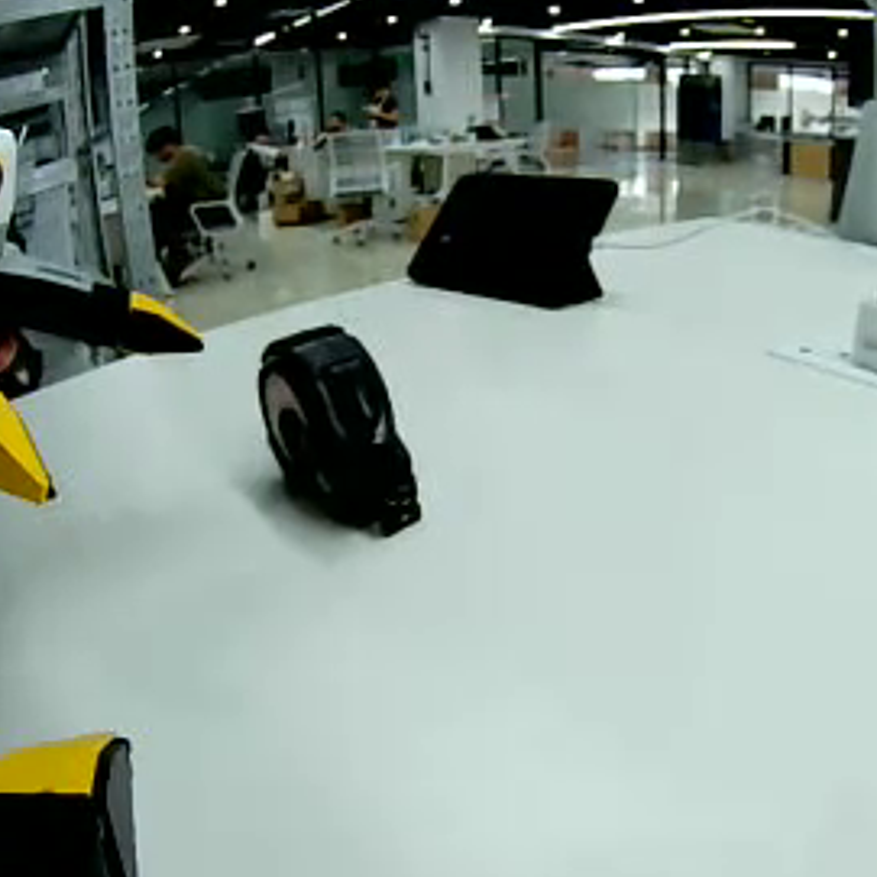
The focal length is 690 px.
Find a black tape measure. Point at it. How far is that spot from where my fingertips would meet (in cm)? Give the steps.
Where the fingertips would meet: at (544, 726), depth ≈ 12.5 cm
Black tape measure: at (325, 399), depth ≈ 30.7 cm
Forward = object depth - fingertip depth = 30.7 - 12.5 = 18.2 cm
Right of the fingertips ≈ -9.6 cm
Down from the fingertips ≈ -6.8 cm
Distance = √(forward² + right² + down²) = √(18.2² + (-9.6)² + (-6.8)²) = 21.7 cm
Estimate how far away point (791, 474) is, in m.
0.357
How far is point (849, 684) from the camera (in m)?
0.217
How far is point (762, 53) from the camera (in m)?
4.930
